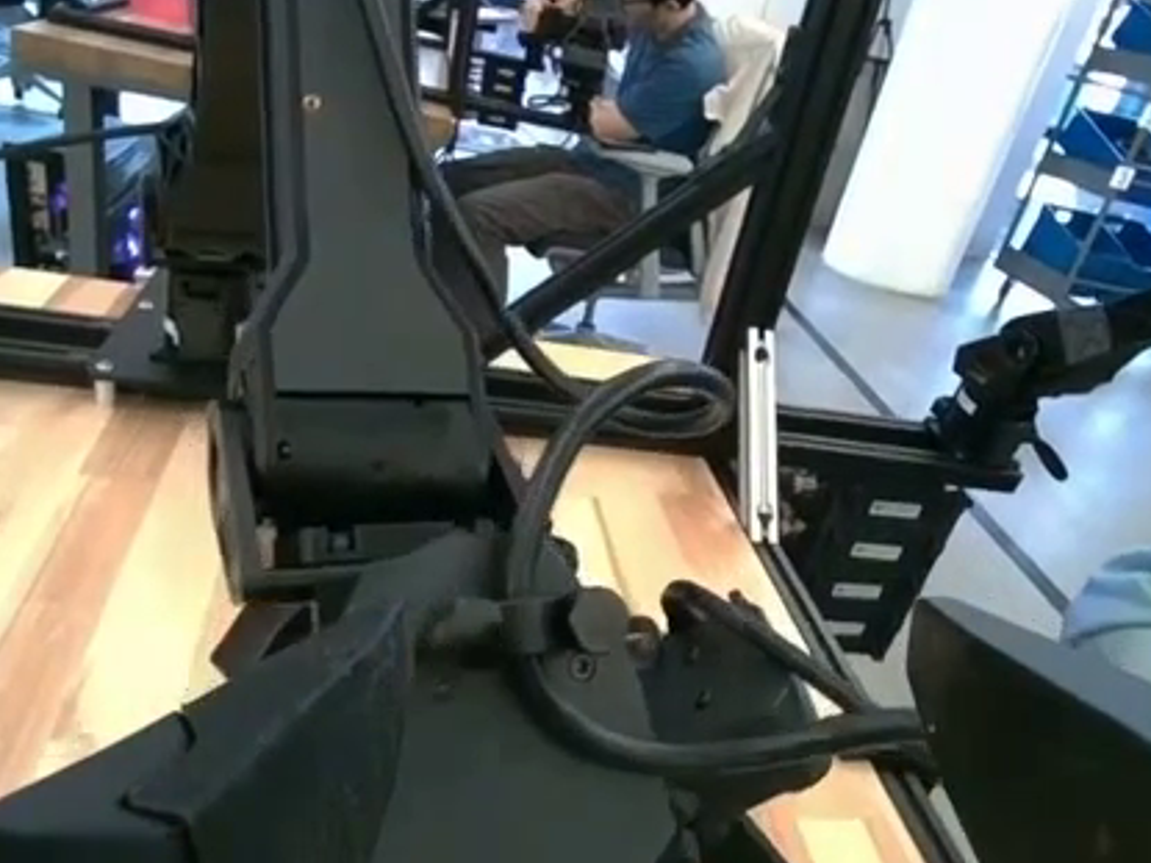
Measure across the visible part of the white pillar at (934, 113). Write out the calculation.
Physical size ~ 60.1 cm
Edge pixels: (884, 91), (1008, 146)
Size in the image = sqrt((1008 - 884)**2 + (146 - 91)**2) = 136 px
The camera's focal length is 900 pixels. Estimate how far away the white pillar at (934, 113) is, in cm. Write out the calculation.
Depth = focal length * physical size / size in the image = 900 * 60.1 / 136 = 397.7 cm
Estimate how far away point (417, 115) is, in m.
0.260
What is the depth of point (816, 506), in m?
0.723
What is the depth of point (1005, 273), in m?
4.503
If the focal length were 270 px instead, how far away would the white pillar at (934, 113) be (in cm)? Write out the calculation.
Depth = focal length * physical size / size in the image = 270 * 60.1 / 136 = 119.3 cm
